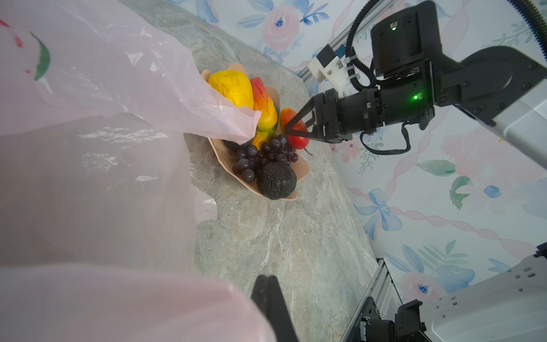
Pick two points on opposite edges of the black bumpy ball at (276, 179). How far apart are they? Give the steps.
Real size ≈ 5.4 cm
Opposite edges: (274, 162), (279, 198)
Apparent size = √((279 - 274)² + (198 - 162)²) = 36 px
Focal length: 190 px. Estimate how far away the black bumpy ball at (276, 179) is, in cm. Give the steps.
Distance from the camera = focal length × real size / apparent size = 190 × 5.4 / 36 = 28.5 cm
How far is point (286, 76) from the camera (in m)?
0.70
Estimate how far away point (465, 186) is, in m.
0.54
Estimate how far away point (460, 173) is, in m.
0.54
